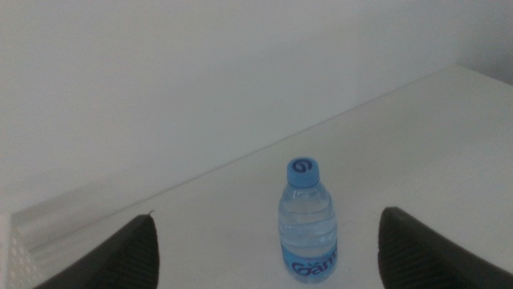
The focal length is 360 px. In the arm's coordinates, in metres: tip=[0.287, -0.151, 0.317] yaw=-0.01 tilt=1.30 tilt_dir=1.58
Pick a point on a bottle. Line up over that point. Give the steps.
Bottle: pixel (309, 223)
Going straight down, the gripper lands: below the picture
Gap right in the picture: about 0.027 m
Gap up in the picture: about 0.162 m
Picture right, in the arm's axes = (cos(yaw), sin(yaw)) = (cos(-0.01), sin(-0.01)) = (1.000, -0.010)
Picture up, in the arm's axes = (-sin(yaw), cos(yaw)) = (0.010, 1.000)
Move = gap right * picture right + gap up * picture up = 0.027 * (1.000, -0.010) + 0.162 * (0.010, 1.000) = (0.029, 0.162) m
Target = tip + move = (0.287, -0.151) + (0.029, 0.162) = (0.316, 0.011) m
Length of the move = sqrt(0.029^2 + 0.162^2) = 0.165 m
Lined up before moving (within 0.02 m)? 0.165 >= 0.02, so no
